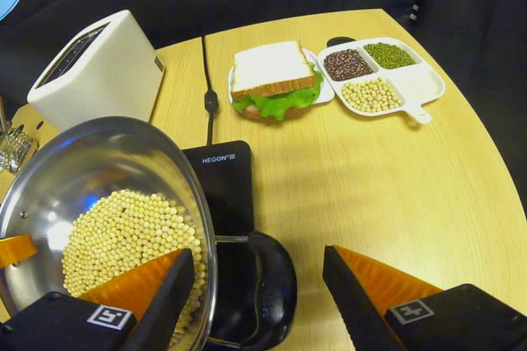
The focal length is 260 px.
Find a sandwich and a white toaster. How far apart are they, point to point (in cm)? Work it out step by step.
Sandwich: at (276, 81), depth ≈ 29.2 cm
White toaster: at (97, 81), depth ≈ 26.9 cm
Gap across the image ≈ 21.6 cm
Depth gap = 29.2 - 26.9 = 2.3 cm
Distance = sqrt(gap across the image^2 + depth gap^2) = sqrt(21.6^2 + 2.3^2) = 21.7 cm
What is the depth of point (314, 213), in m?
0.235
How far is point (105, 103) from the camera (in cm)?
28.9
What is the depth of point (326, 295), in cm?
18.0
